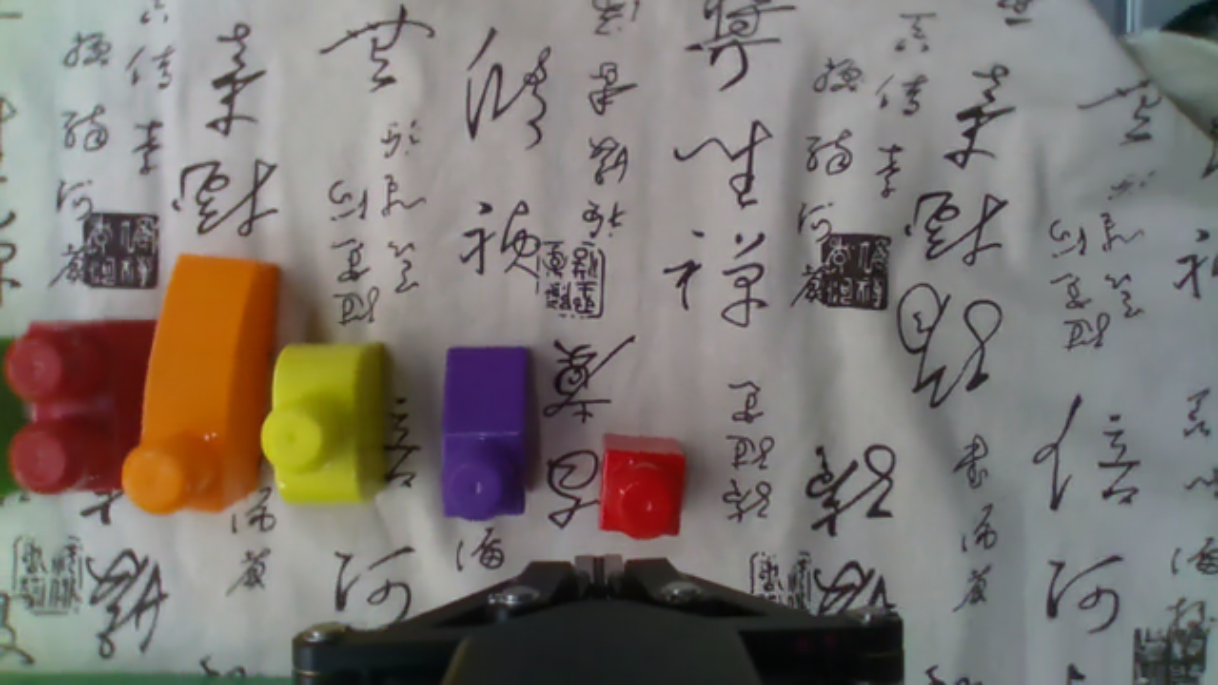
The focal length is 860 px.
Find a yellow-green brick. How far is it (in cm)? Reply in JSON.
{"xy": [324, 429], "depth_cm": 29.9}
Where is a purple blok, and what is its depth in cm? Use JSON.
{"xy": [484, 467], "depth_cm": 30.0}
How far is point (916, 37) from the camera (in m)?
0.349
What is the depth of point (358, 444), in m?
0.319
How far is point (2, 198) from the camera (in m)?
0.345
